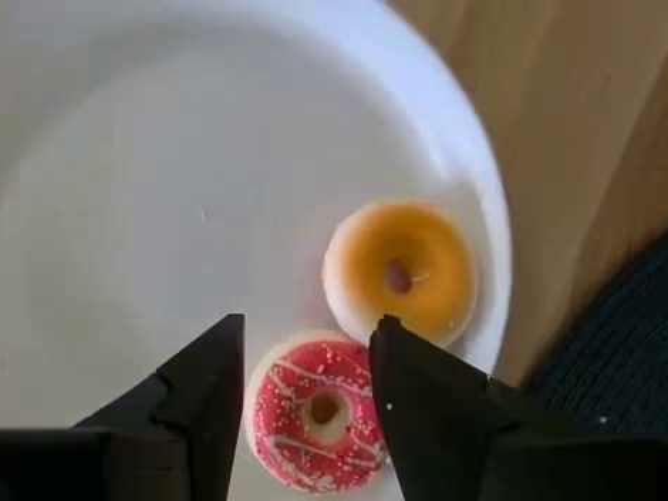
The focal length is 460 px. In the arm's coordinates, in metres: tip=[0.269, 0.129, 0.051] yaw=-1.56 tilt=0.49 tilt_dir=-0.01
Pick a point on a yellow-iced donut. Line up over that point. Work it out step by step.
Yellow-iced donut: at (401, 272)
Spot straight below the gripper: (303, 337)
Gap right in the picture ≈ 0.032 m
Gap up in the picture ≈ 0.021 m
Picture right, in the arm's axes = (cos(yaw), sin(yaw)) = (cos(-1.56), sin(-1.56)) = (0.011, -1.000)
Picture up, in the arm's axes = (-sin(yaw), cos(yaw)) = (1.000, 0.011)
Move = gap right · picture right + gap up · picture up = 0.032 · (0.011, -1.000) + 0.021 · (1.000, 0.011) = (0.021, -0.032) m
Target = tip + move = (0.269, 0.129) + (0.021, -0.032) = (0.290, 0.097) m
Distance to move = √(0.021² + (-0.032)²) = 0.038 m
Lined up to begin with (within 0.02 m)? 0.038 ≥ 0.02, so no
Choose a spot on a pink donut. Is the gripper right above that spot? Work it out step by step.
Pink donut: at (313, 429)
Spot straight below the gripper: (303, 337)
Gap right in the picture ≈ 0.003 m
Gap up in the picture ≈ -0.029 m
Picture right, in the arm's axes = (cos(yaw), sin(yaw)) = (cos(-1.56), sin(-1.56)) = (0.011, -1.000)
Picture up, in the arm's axes = (-sin(yaw), cos(yaw)) = (1.000, 0.011)
Move = gap right · picture right + gap up · picture up = 0.003 · (0.011, -1.000) + (-0.029) · (1.000, 0.011) = (-0.029, -0.003) m
Target = tip + move = (0.269, 0.129) + (-0.029, -0.003) = (0.240, 0.126) m
Distance to move = √((-0.029)² + (-0.003)²) = 0.029 m
Lined up (within 0.02 m)? 0.029 ≥ 0.02, so no
